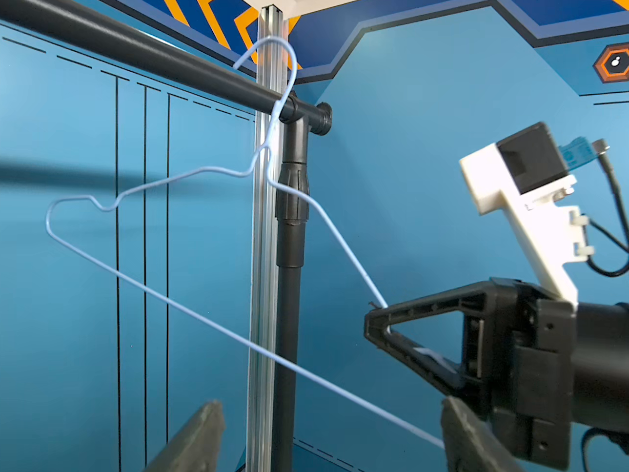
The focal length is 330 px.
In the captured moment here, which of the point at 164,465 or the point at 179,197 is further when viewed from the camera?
the point at 179,197

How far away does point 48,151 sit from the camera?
1.250 feet

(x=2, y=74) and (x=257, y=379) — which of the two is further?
(x=257, y=379)

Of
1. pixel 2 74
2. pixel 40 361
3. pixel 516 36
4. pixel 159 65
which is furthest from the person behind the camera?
pixel 516 36

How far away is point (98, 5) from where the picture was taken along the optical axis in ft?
1.336

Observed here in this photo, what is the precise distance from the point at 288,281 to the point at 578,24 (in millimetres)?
475

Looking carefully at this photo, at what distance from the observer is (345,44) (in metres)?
0.570

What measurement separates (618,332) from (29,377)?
53.0 cm

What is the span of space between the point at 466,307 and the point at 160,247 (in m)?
0.456

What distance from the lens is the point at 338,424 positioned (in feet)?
2.059

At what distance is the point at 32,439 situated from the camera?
39.8 centimetres

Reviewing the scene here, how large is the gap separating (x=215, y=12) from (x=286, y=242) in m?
0.442

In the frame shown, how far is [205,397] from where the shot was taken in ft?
1.998

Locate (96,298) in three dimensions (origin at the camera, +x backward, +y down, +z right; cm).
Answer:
(-43.9, 7.4, -27.6)

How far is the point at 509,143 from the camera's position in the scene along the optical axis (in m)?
0.169

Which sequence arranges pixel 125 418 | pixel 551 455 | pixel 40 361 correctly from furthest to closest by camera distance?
pixel 125 418 → pixel 40 361 → pixel 551 455

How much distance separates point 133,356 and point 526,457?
0.499m

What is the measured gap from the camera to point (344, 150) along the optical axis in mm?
585

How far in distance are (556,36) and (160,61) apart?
48.4cm

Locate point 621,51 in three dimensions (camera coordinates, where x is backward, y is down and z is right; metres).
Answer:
(-0.374, -0.211, 0.377)

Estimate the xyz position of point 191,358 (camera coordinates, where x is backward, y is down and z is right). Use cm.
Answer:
(-57.5, 19.3, -20.7)

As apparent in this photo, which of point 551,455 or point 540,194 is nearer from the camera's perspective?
point 551,455

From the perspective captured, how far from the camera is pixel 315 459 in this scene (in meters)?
0.661
